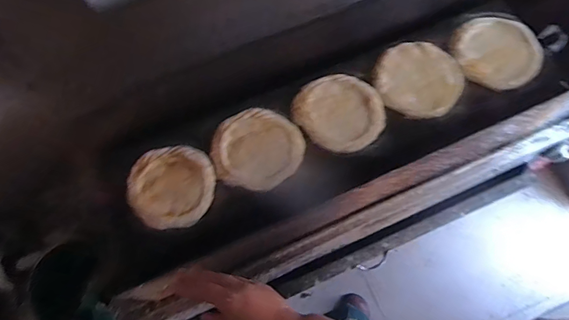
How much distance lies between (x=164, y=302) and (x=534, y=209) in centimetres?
135.1

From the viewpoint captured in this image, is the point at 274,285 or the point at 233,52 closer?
the point at 233,52

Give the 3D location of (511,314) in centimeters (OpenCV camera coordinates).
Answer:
(72.4, 49.6, 130.6)

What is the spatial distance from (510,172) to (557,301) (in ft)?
2.356

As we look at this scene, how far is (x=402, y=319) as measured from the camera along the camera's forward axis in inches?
51.67

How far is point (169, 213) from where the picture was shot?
604mm

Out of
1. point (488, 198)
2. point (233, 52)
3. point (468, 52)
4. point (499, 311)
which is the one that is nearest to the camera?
point (233, 52)

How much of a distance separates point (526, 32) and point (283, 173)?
48.7 cm

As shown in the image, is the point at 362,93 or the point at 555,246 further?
the point at 555,246

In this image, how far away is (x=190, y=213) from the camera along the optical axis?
602mm

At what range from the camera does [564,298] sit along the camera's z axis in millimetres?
1301

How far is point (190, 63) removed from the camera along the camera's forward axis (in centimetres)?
62.4

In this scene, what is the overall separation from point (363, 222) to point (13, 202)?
658mm

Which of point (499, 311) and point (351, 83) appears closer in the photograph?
point (351, 83)

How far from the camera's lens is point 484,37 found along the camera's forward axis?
0.712 m

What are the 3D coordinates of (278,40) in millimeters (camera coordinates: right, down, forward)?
(-11, -196, 659)

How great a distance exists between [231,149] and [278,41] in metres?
0.194

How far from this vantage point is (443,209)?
2.805 ft

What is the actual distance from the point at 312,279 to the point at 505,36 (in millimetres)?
563

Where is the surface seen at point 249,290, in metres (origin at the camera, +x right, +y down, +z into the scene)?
(-0.038, 0.141, 0.431)

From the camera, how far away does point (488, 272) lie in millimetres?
1353

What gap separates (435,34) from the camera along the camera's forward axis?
0.792m

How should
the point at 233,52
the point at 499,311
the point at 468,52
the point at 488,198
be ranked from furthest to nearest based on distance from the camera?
the point at 499,311 → the point at 488,198 → the point at 468,52 → the point at 233,52
